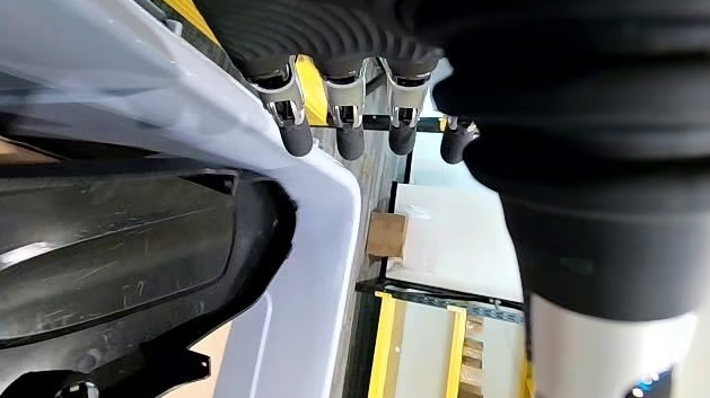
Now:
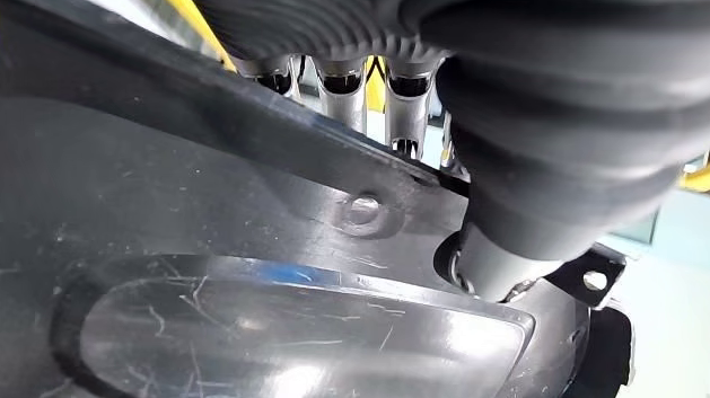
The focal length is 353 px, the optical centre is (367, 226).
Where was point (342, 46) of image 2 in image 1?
on the gripper
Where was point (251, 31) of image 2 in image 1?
on the gripper
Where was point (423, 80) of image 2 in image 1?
on the gripper
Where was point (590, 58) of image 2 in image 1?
moved
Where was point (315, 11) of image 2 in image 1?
on the gripper
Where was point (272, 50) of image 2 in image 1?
on the gripper
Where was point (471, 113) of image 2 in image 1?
on the gripper
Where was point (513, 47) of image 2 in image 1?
on the gripper
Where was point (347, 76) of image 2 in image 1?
on the gripper
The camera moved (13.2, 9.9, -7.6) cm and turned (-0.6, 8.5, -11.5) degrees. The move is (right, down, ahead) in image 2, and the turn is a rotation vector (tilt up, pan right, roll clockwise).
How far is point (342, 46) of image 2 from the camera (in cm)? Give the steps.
In image 1: it moves with the camera, so can't triangulate
Estimated depth: about 8.0 cm
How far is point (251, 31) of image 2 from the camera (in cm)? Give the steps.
In image 1: it moves with the camera, so can't triangulate
Estimated depth: about 7.9 cm
